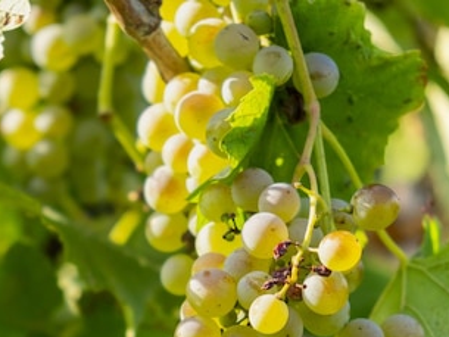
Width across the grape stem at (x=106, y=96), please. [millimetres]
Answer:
4 mm
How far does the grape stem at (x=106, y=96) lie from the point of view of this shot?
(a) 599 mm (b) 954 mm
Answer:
(a) 599 mm
